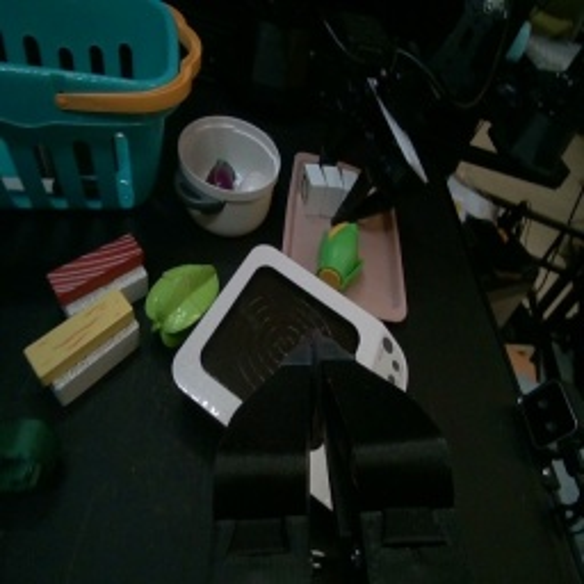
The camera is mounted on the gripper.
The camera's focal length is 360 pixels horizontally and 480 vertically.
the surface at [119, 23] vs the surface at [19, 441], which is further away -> The surface at [119, 23]
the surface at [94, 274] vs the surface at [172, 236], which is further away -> The surface at [172, 236]
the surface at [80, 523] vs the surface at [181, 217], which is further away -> The surface at [181, 217]
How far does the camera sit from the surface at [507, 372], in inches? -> 16.4 inches
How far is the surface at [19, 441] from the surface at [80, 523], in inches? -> 2.4 inches
